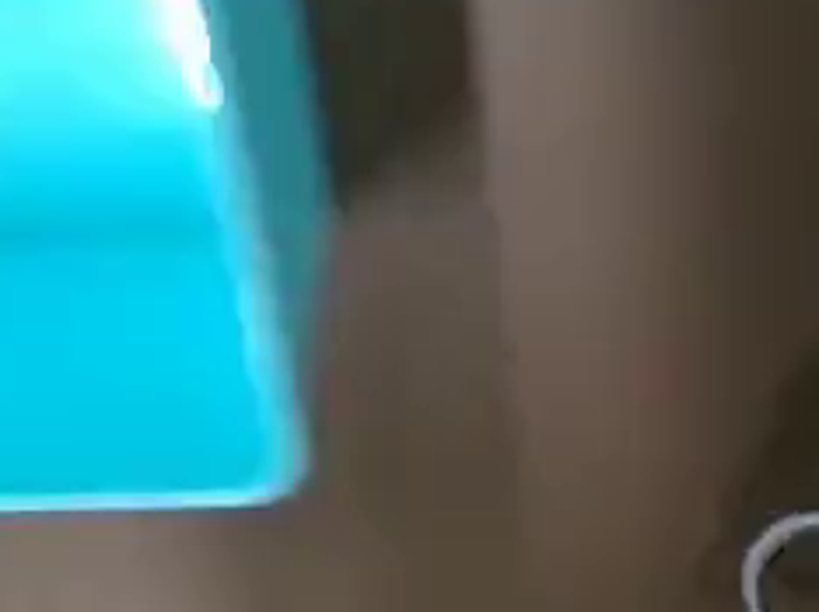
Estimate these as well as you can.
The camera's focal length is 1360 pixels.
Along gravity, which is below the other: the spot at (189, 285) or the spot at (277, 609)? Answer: The spot at (277, 609)
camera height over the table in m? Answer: Approx. 0.306 m
